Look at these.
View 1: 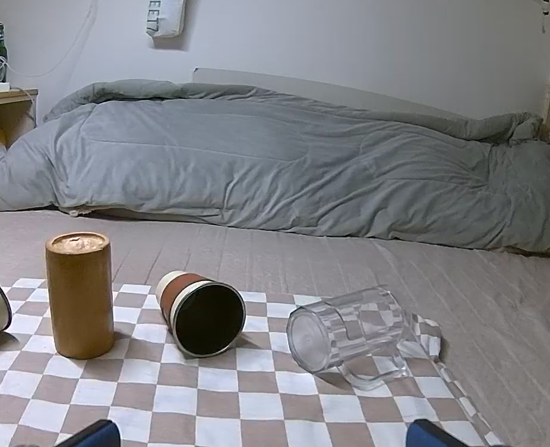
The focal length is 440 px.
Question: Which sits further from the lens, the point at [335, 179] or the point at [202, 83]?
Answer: point at [202, 83]

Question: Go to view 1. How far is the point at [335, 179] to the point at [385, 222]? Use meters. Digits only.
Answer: 0.18

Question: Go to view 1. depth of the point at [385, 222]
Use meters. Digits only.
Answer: 1.21

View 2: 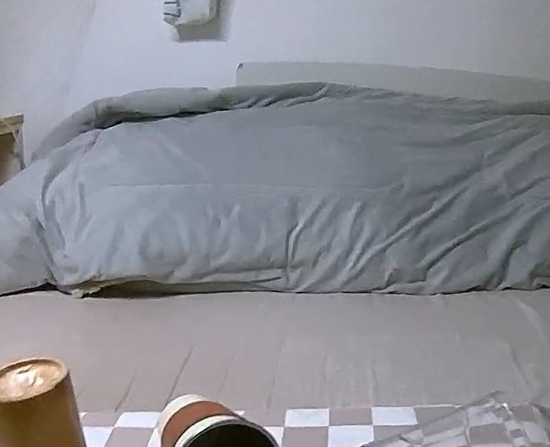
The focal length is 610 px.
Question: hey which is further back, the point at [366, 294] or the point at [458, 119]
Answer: point at [458, 119]

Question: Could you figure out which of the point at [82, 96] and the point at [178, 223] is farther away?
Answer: point at [82, 96]

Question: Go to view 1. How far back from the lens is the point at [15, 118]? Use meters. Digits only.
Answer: 1.36

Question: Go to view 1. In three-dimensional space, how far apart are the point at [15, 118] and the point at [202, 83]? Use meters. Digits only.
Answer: 0.68

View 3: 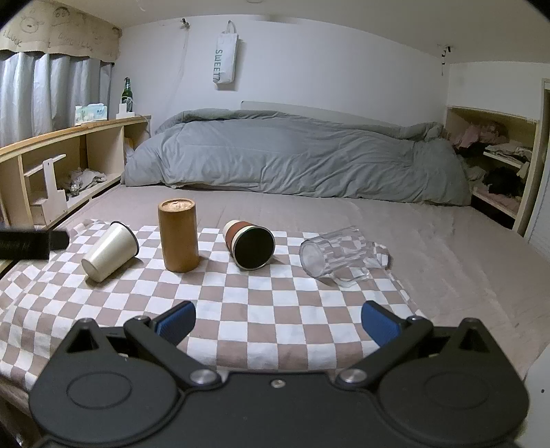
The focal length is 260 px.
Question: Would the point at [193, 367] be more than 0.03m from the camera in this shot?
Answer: yes

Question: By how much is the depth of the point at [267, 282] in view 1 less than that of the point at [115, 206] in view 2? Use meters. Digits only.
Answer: 0.28

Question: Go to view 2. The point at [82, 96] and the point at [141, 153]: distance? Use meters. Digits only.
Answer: 0.39

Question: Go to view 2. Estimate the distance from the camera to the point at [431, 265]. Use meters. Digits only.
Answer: 1.09

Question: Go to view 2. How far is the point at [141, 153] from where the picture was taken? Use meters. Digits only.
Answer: 1.22

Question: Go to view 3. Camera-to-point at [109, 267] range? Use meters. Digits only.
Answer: 0.38

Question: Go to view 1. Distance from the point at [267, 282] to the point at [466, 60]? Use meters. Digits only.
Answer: 1.26

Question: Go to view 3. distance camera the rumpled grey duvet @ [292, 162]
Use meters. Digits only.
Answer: 1.14

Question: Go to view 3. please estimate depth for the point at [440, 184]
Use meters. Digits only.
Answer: 1.19

